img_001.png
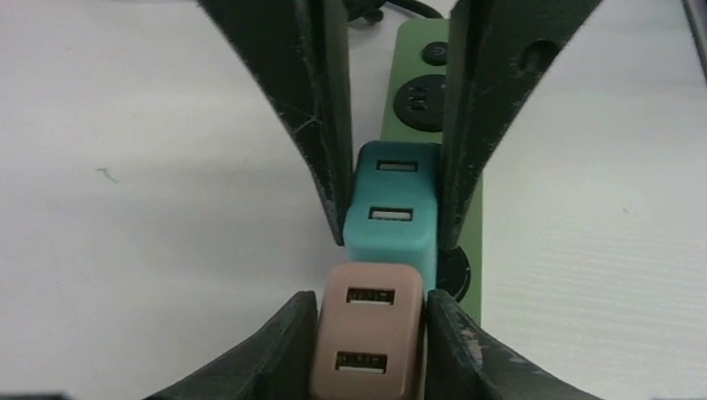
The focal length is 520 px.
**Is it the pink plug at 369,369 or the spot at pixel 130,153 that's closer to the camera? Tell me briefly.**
The pink plug at 369,369, I think.

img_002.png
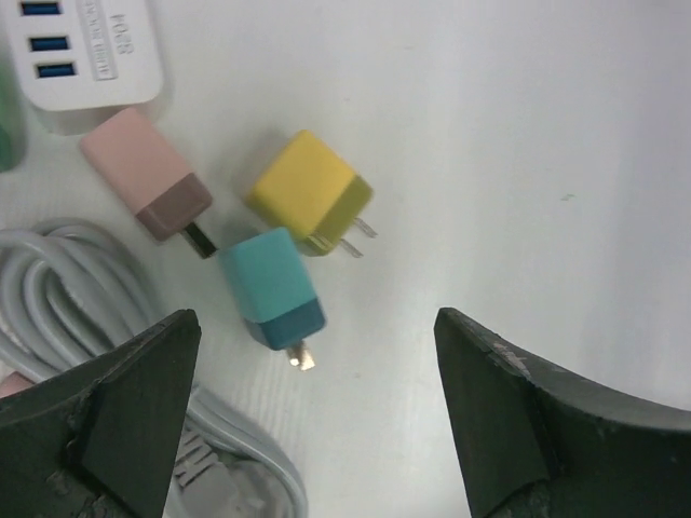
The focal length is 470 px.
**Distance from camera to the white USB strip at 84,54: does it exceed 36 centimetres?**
Nope.

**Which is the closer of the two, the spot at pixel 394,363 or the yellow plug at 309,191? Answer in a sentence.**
The yellow plug at 309,191 is the nearer one.

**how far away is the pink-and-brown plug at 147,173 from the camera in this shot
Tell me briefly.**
Roughly 16.4 centimetres from the viewpoint.

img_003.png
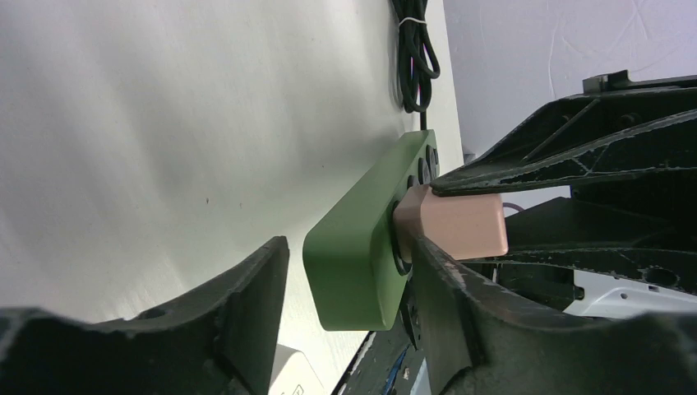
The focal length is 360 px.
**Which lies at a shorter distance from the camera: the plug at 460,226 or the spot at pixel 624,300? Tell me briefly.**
The plug at 460,226, it seems.

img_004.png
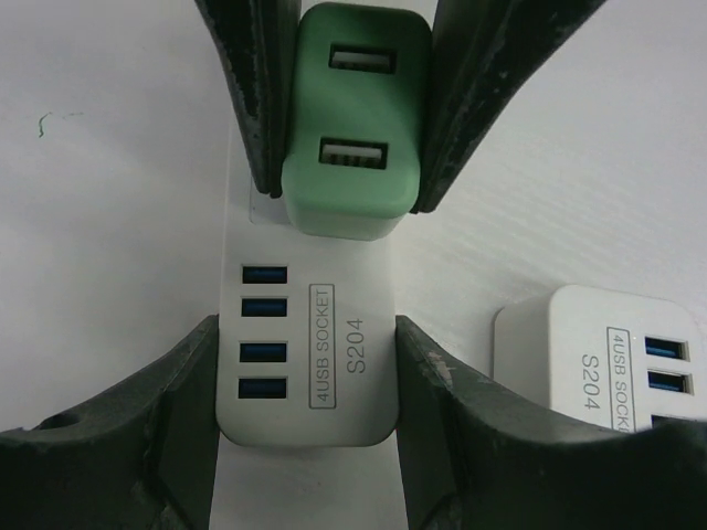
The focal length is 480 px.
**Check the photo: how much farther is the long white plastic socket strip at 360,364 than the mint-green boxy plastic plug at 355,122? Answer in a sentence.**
It's 4.0 centimetres deeper.

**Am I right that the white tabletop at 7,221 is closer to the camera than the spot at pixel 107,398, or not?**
Nope.

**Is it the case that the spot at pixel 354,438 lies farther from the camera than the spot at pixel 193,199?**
Nope.

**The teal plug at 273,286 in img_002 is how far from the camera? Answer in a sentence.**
The depth is 18.4 centimetres.

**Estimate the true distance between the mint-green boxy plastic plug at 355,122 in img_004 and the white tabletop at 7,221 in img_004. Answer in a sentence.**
They're about 14.1 centimetres apart.

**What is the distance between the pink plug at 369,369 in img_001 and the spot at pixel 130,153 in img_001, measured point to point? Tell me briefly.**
21.4 centimetres

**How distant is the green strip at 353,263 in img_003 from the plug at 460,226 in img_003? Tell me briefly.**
Looks like 4.7 centimetres.

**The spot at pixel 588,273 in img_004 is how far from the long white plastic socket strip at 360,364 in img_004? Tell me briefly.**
approx 10.4 centimetres

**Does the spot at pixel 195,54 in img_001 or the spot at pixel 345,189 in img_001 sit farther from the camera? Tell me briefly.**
The spot at pixel 195,54 in img_001.

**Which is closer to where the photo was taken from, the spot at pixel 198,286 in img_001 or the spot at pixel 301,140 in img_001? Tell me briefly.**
the spot at pixel 301,140 in img_001

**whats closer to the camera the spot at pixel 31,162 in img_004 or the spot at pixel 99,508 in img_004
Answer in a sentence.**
It's the spot at pixel 99,508 in img_004.

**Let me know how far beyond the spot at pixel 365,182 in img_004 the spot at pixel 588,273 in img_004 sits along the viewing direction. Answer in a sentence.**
It's 9.6 centimetres deeper.

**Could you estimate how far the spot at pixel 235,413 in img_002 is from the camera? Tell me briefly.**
About 21.2 centimetres from the camera.

